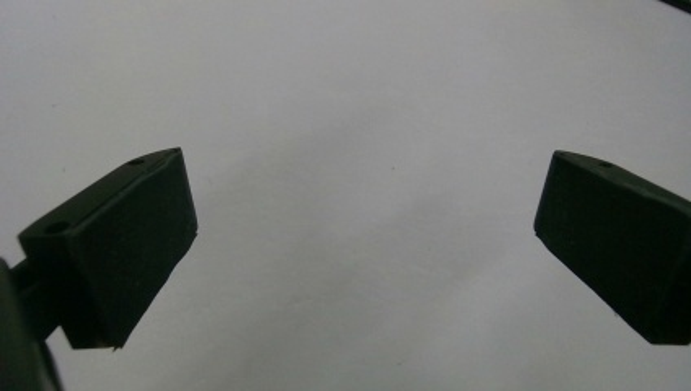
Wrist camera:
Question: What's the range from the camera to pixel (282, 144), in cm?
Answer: 18.6 centimeters

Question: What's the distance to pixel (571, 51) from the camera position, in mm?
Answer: 225 millimeters

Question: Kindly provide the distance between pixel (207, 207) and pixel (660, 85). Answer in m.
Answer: 0.269 meters

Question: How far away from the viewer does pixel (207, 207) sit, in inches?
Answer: 6.6 inches

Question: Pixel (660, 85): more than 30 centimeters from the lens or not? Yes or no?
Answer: no

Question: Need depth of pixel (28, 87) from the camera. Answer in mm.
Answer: 205 millimeters

